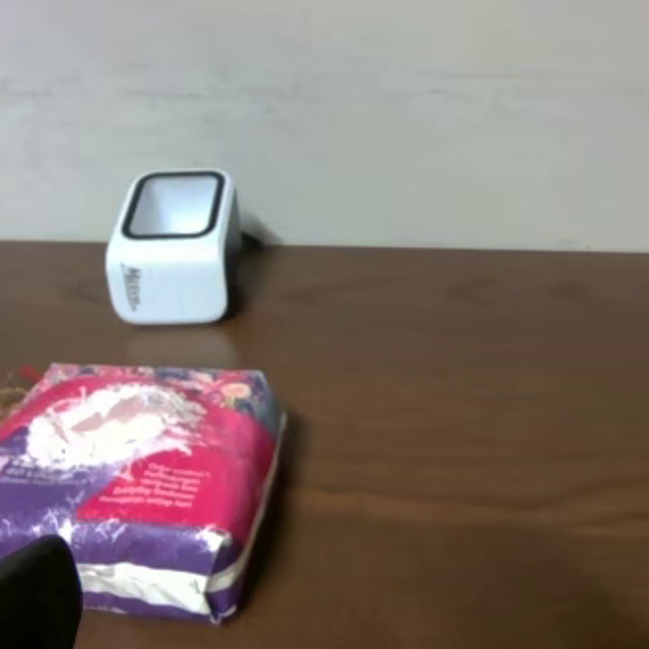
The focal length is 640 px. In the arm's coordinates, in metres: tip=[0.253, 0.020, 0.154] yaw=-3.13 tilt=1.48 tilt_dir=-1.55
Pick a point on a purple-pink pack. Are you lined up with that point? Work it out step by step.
Purple-pink pack: pixel (107, 485)
Going straight down, the gripper lands: below the picture
Gap right in the picture ≈ -0.118 m
Gap up in the picture ≈ 0.135 m
Picture right, in the arm's axes = (cos(yaw), sin(yaw)) = (cos(-3.13), sin(-3.13)) = (-1.000, -0.012)
Picture up, in the arm's axes = (-sin(yaw), cos(yaw)) = (0.012, -1.000)
Move = gap right × picture right + gap up × picture up = -0.118 × (-1.000, -0.012) + 0.135 × (0.012, -1.000) = (0.120, -0.134) m
Goal = tip + move = (0.253, 0.020) + (0.120, -0.134) = (0.373, -0.114) m
Length of the move = √(0.120² + (-0.134)²) = 0.180 m
Lined up (within 0.02 m)? 0.180 ≥ 0.02, so no
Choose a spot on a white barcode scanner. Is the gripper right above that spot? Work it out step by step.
White barcode scanner: pixel (173, 244)
Going straight down, the gripper lands: below the picture
Gap right in the picture ≈ -0.164 m
Gap up in the picture ≈ 0.380 m
Picture right, in the arm's axes = (cos(yaw), sin(yaw)) = (cos(-3.13), sin(-3.13)) = (-1.000, -0.012)
Picture up, in the arm's axes = (-sin(yaw), cos(yaw)) = (0.012, -1.000)
Move = gap right × picture right + gap up × picture up = -0.164 × (-1.000, -0.012) + 0.380 × (0.012, -1.000) = (0.169, -0.378) m
Goal = tip + move = (0.253, 0.020) + (0.169, -0.378) = (0.422, -0.358) m
Length of the move = √(0.169² + (-0.378)²) = 0.414 m
Lined up (within 0.02 m)? 0.414 ≥ 0.02, so no
